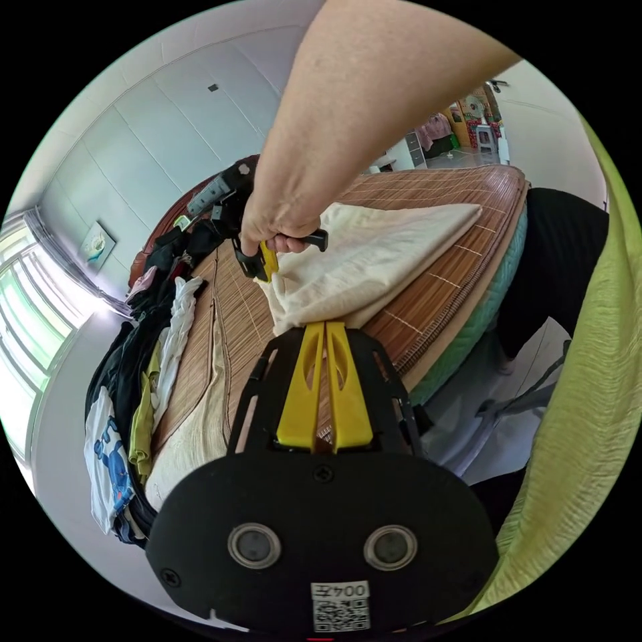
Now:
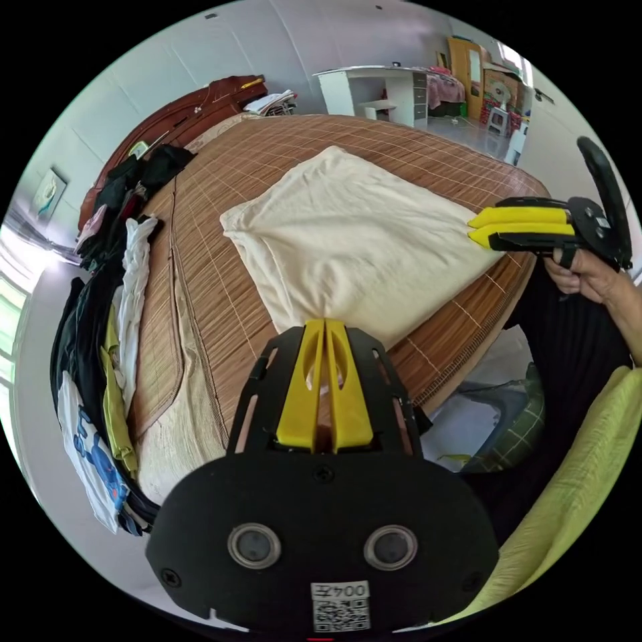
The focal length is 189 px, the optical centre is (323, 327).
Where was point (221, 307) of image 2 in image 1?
[247, 332]
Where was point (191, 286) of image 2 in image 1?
[226, 322]
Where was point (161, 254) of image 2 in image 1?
[205, 304]
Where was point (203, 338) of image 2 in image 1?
[230, 356]
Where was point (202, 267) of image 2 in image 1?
[236, 307]
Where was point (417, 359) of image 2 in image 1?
[396, 325]
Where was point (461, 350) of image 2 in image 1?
[443, 309]
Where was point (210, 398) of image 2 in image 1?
[224, 398]
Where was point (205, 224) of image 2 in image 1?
[241, 278]
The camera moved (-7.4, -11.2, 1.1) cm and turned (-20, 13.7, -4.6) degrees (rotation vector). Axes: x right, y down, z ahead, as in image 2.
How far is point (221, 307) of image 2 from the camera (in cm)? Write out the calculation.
In image 1: (247, 332)
Lens distortion: too large to triangulate
Depth ≈ 35.6 cm
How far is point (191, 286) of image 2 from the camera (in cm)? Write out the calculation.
In image 1: (226, 322)
Lens distortion: too large to triangulate
Depth ≈ 41.0 cm
